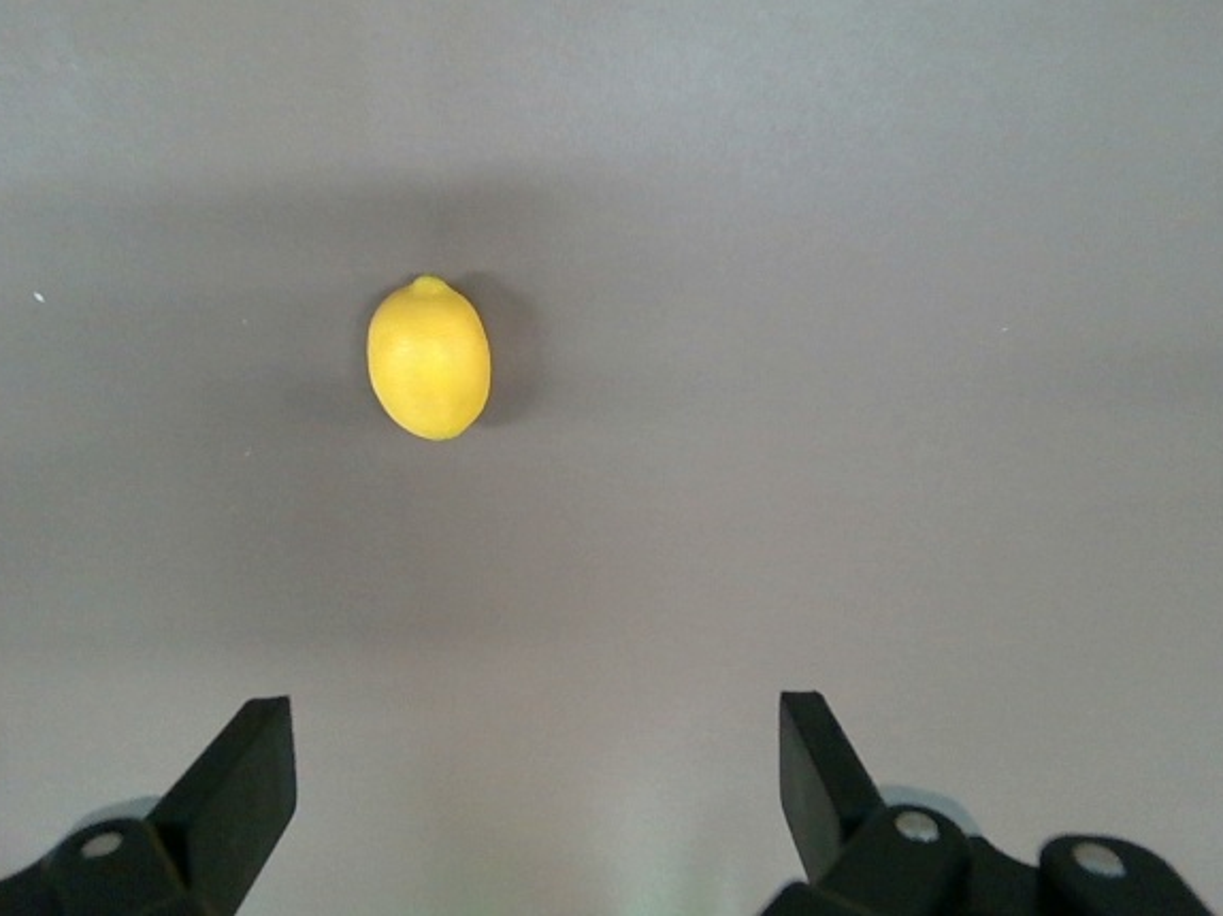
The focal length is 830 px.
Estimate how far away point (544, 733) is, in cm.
57.4
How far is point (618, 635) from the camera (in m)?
0.55
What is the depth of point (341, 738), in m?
0.57
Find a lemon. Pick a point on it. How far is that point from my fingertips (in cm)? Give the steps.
Where the fingertips would meet: pixel (537, 708), depth: about 16.4 cm
Lemon: pixel (427, 339), depth: about 42.6 cm
Forward = object depth - fingertip depth = 42.6 - 16.4 = 26.2 cm
Right of the fingertips: about -7.4 cm
Down from the fingertips: about -9.5 cm
Straight-line distance = sqrt(forward^2 + right^2 + down^2) = sqrt(26.2^2 + (-7.4)^2 + (-9.5)^2) = 28.8 cm
